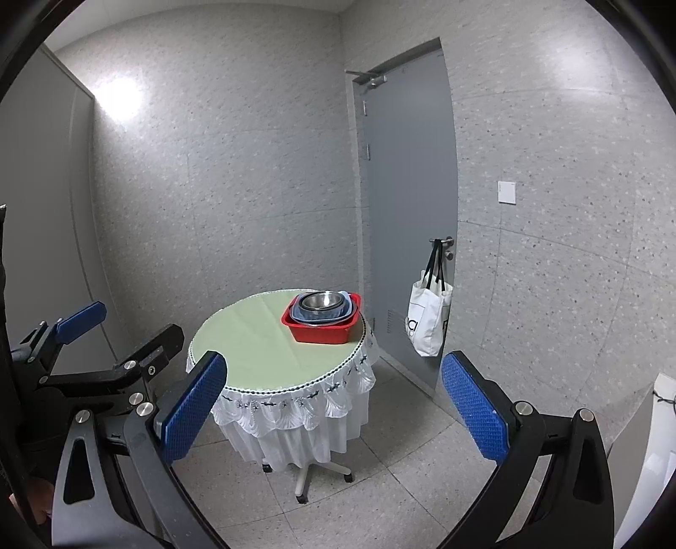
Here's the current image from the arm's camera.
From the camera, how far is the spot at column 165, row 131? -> roughly 118 cm
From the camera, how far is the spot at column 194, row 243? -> roughly 150 cm
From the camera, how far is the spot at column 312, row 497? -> roughly 102 cm
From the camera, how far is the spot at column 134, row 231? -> roughly 128 cm
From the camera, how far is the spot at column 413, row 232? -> roughly 159 cm
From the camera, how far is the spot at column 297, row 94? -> roughly 152 cm
